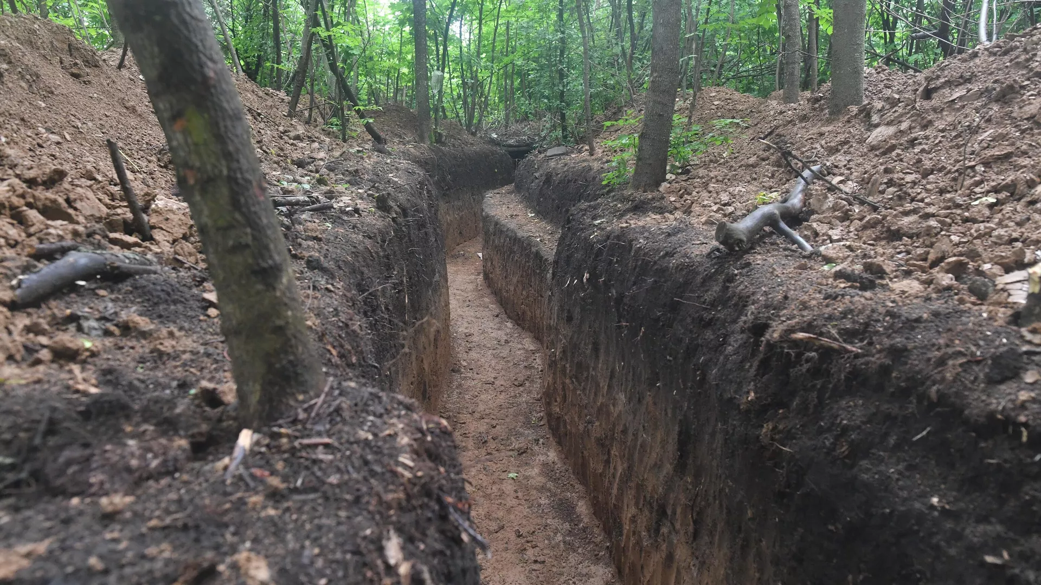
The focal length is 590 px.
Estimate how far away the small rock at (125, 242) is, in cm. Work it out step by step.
Opposite edges: (108, 237), (142, 246)
Real span ≈ 20.1 cm
Span in the image = √((142 - 108)² + (246 - 237)²) = 35 px
Depth = focal length × real span / span in the image = 590 × 20.1 / 35 = 338.8 cm
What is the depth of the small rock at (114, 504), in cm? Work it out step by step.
Opposite edges: (99, 507), (135, 498)
Real span ≈ 11.3 cm
Span in the image = √((135 - 99)² + (507 - 498)²) = 37 px
Depth = focal length × real span / span in the image = 590 × 11.3 / 37 = 180.2 cm
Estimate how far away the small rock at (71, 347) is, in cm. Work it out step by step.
Opposite edges: (48, 346), (89, 352)
Real span ≈ 17.2 cm
Span in the image = √((89 - 48)² + (352 - 346)²) = 41 px
Depth = focal length × real span / span in the image = 590 × 17.2 / 41 = 247.5 cm
